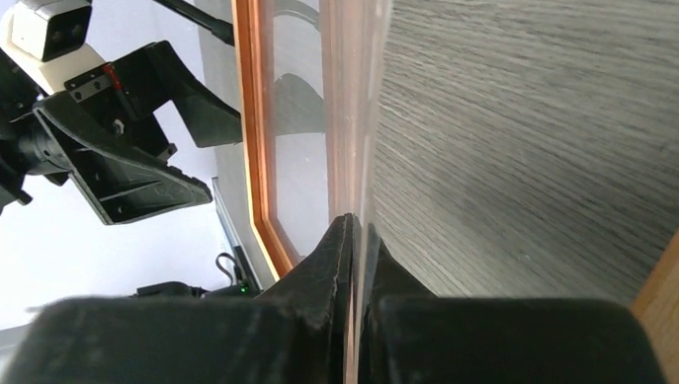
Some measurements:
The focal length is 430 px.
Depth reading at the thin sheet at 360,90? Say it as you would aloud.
Twenty centimetres
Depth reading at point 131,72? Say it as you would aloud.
Thirty-six centimetres
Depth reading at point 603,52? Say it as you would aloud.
Nine centimetres
